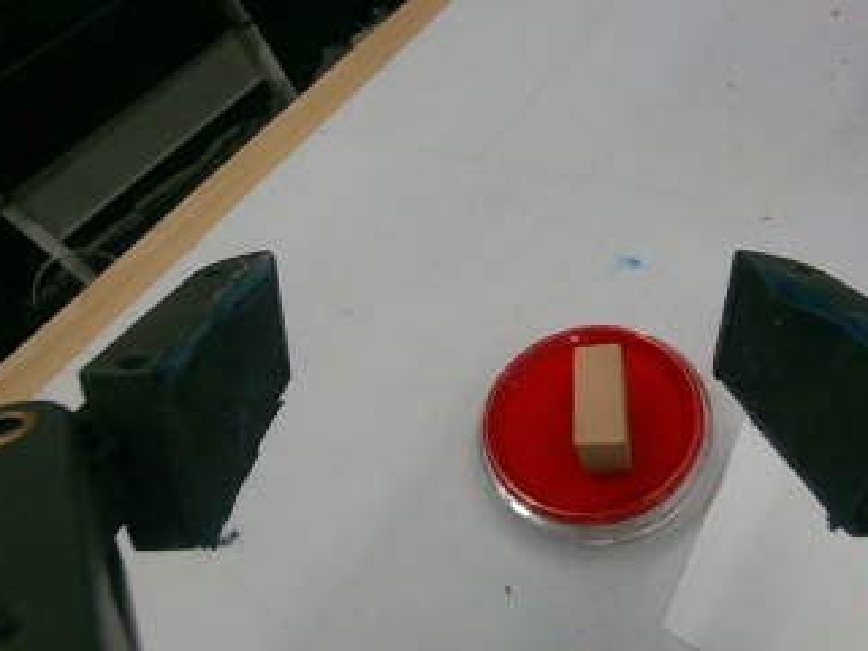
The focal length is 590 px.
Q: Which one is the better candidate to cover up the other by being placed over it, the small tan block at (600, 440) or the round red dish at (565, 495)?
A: The round red dish
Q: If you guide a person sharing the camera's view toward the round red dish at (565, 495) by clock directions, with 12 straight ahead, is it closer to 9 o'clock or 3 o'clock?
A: 3 o'clock
